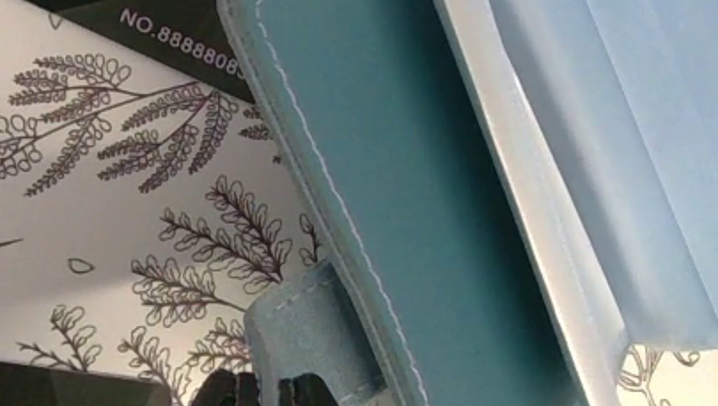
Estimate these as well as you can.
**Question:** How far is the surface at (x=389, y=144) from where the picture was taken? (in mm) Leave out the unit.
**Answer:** 104

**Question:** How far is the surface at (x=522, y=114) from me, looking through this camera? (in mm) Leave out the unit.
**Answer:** 116

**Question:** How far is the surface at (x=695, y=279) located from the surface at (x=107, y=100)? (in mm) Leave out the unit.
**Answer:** 95

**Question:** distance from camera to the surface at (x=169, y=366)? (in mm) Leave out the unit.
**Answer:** 130

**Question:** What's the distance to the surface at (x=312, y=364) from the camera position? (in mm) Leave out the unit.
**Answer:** 104

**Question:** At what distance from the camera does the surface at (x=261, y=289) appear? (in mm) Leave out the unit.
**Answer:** 139

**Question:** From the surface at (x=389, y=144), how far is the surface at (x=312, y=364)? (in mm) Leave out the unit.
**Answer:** 31

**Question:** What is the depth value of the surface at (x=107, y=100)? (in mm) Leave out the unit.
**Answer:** 125

